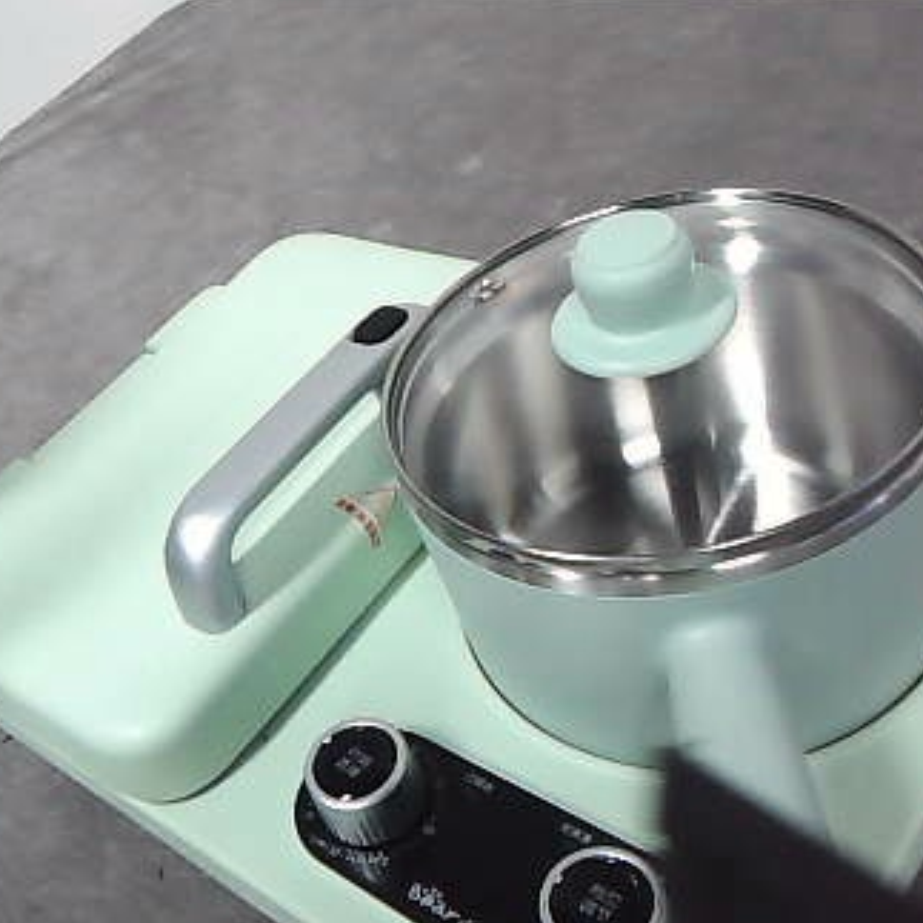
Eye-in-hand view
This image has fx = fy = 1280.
Q: Hit the mint-green knob from its right side, as seen in the image: would it move toward the picture's middle?
A. yes
B. no
A: A. yes
Q: If you had to point to where the lid isn't, would you point left or right of centre?
A. left
B. right
A: A. left
Q: Suppose a gap were cut just big enough for the mint-green knob to drop through. Could the lid be dropped through it?
A. yes
B. no
A: B. no
Q: To drag the lid away from the centre of the photo, which way should it be pulled, left or right?
A. right
B. left
A: A. right
Q: With a close-up lens at one fixed working distance, which of the mint-green knob or the lid would take more scanning to image completely?
A. the lid
B. the mint-green knob
A: A. the lid
Q: If the camera turned away from the mint-green knob by mistake, from which edge of the view would the mint-green knob leave, left or right?
A. right
B. left
A: A. right
